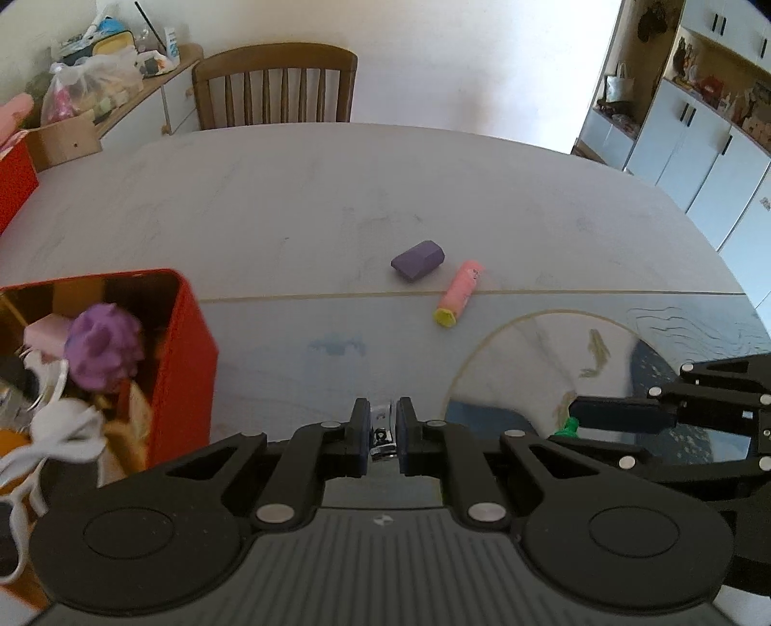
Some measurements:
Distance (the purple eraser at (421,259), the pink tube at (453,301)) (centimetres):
4
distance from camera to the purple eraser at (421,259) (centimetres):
26
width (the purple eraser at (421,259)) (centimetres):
2
